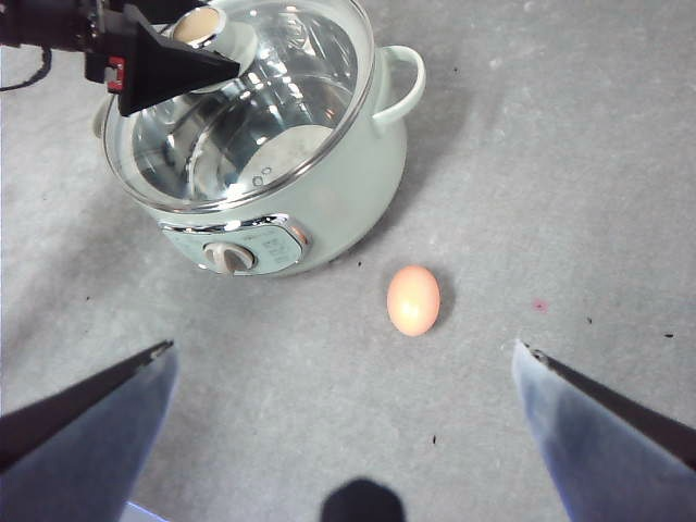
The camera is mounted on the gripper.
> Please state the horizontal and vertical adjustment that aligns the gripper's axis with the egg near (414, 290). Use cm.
Shift 4.7 cm to the right and 9.1 cm down.
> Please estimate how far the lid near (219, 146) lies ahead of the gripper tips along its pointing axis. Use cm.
Approx. 39.9 cm.
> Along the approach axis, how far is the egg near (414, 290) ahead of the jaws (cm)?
It's 23.6 cm.
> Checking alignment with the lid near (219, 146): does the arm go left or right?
From what I can see, left.
